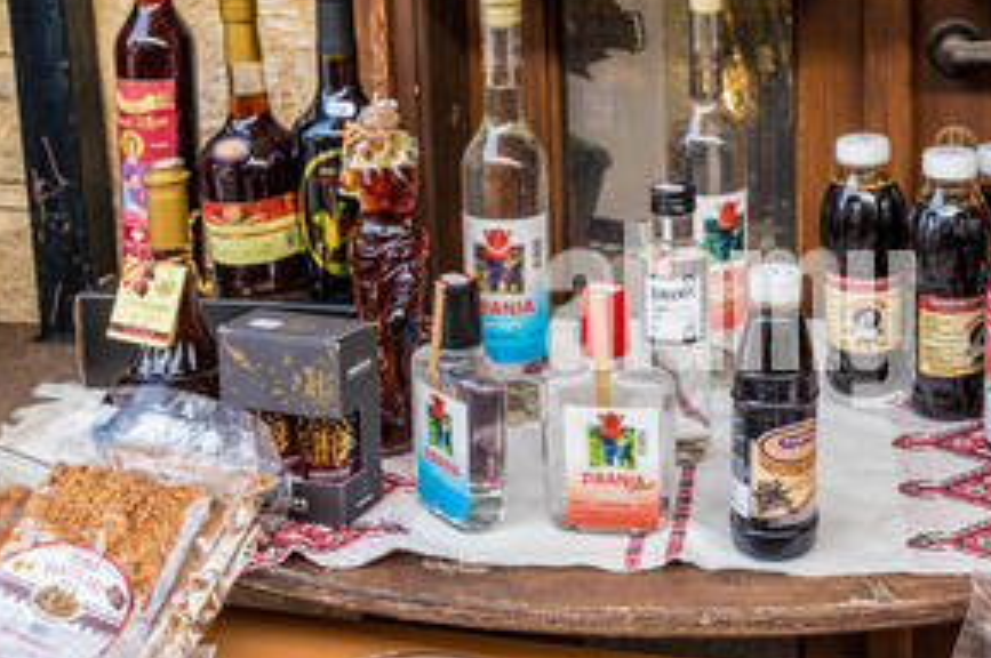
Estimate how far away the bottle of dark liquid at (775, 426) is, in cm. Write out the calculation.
Endpoints: (775, 256), (773, 561)
Real span ≈ 24.9 cm
Apparent span = √((775 - 773)² + (561 - 256)²) = 305 px
Focal length ≈ 1800 px
Depth = focal length × real span / apparent span = 1800 × 24.9 / 305 = 147.0 cm
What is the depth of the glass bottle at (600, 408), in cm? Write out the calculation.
Endpoints: (609, 282), (607, 534)
Real span ≈ 21.3 cm
Apparent span = √((609 - 607)² + (534 - 282)²) = 252 px
Depth = focal length × real span / apparent span = 1800 × 21.3 / 252 = 152.1 cm
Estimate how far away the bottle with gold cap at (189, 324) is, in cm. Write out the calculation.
Endpoints: (180, 160), (156, 385)
Real span ≈ 20.9 cm
Apparent span = √((180 - 156)² + (385 - 160)²) = 226 px
Depth = focal length × real span / apparent span = 1800 × 20.9 / 226 = 166.5 cm
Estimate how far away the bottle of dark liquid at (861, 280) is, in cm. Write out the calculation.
Endpoints: (862, 131), (872, 398)
Real span ≈ 25.9 cm
Apparent span = √((872 - 862)² + (398 - 131)²) = 267 px
Depth = focal length × real span / apparent span = 1800 × 25.9 / 267 = 174.6 cm
